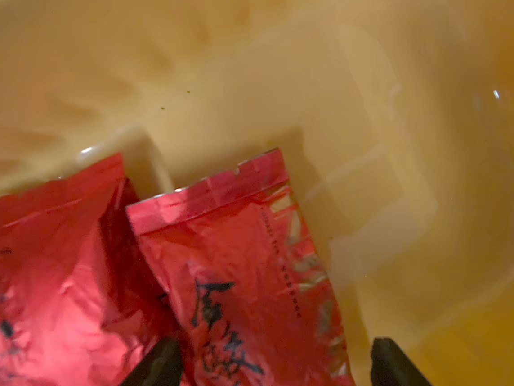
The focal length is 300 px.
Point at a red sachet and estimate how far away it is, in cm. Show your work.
Pixel: (224, 237)
Endpoints: (190, 336), (330, 283)
Size in the image = √((330 - 190)² + (336 - 283)²) = 150 px
Real size ≈ 4.9 cm
Depth = focal length · real size / size in the image = 300 · 4.9 / 150 = 9.8 cm
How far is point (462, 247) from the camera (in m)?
0.13
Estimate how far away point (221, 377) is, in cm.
9.9
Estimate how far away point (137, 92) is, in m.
0.11
